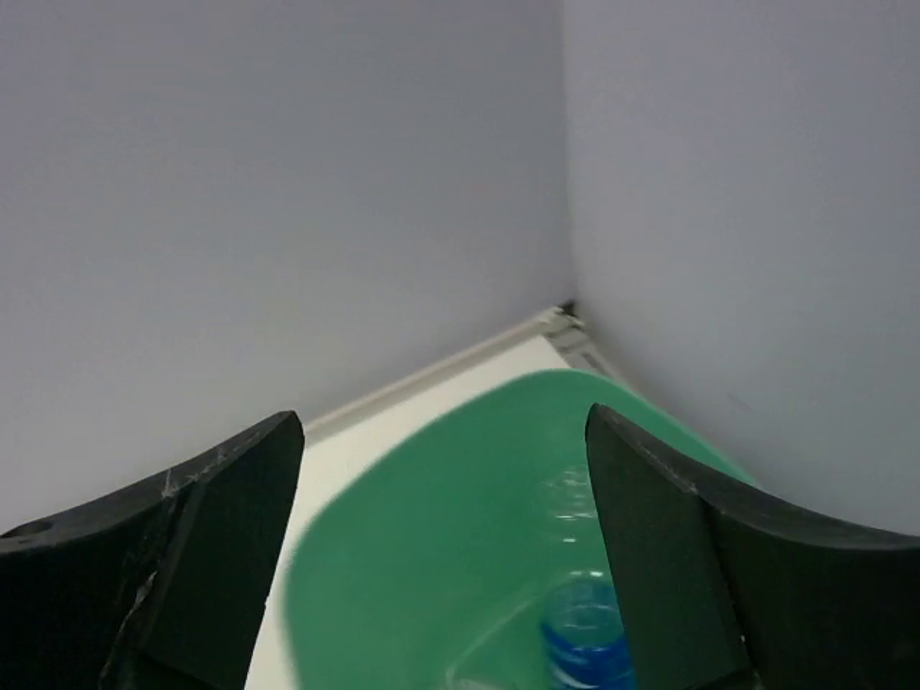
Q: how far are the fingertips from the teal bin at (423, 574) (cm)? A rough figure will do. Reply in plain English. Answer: It measures 20 centimeters.
